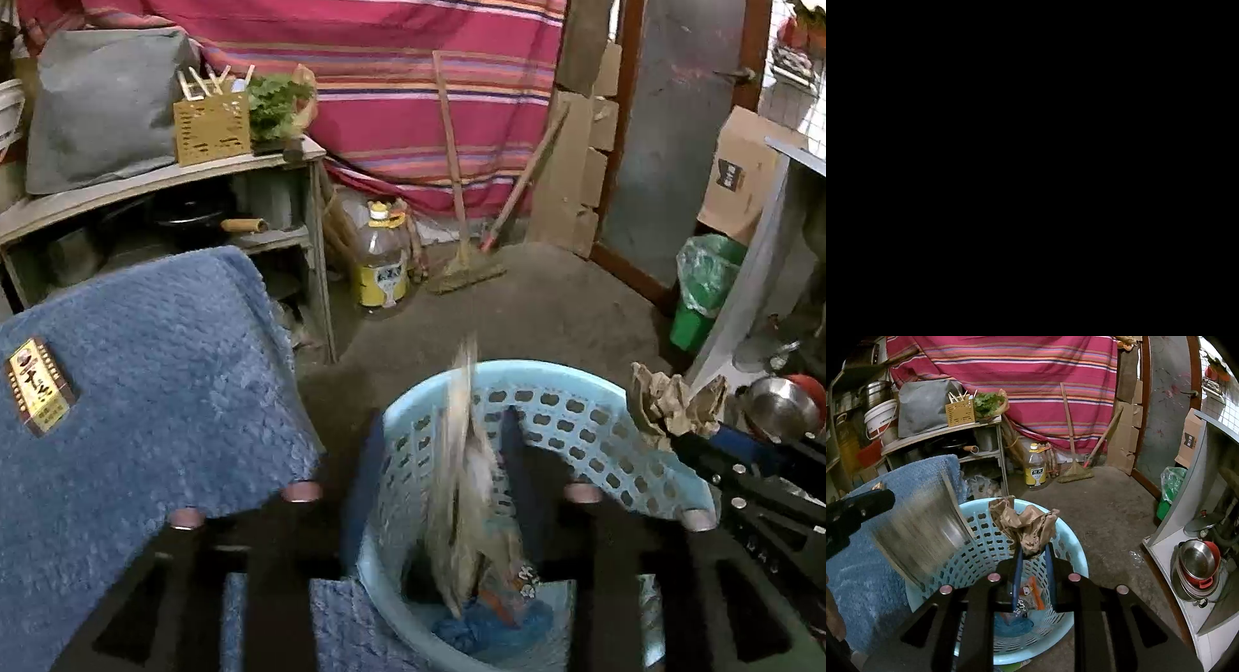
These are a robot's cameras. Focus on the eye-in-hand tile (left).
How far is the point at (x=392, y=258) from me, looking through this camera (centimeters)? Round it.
111 centimeters
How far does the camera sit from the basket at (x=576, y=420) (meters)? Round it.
0.32 meters
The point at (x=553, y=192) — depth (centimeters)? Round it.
153 centimeters
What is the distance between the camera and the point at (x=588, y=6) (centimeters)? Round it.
103 centimeters
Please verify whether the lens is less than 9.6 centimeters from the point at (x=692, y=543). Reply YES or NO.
YES
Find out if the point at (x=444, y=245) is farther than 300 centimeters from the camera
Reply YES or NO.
NO
